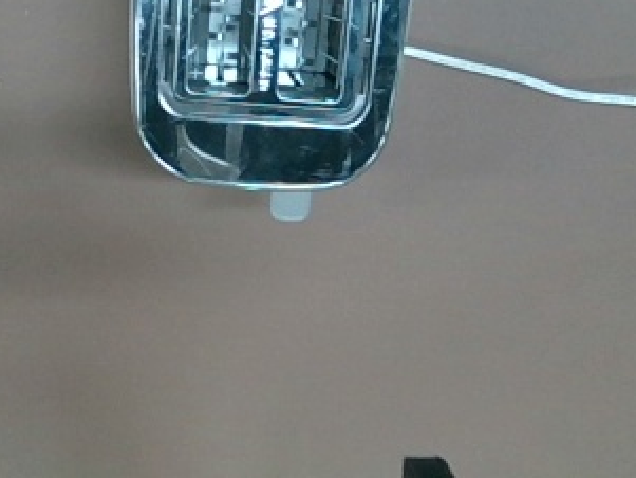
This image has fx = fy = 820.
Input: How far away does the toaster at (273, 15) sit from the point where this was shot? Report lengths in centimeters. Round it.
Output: Roughly 45 centimeters.
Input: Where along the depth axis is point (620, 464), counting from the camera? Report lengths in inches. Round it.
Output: Estimated at 30 inches.
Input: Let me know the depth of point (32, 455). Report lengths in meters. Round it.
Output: 0.71 meters, roughly.
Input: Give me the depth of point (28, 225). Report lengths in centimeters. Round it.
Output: 65 centimeters or so.
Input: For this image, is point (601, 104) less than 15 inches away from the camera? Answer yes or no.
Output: No
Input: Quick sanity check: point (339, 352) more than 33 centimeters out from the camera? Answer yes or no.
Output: Yes
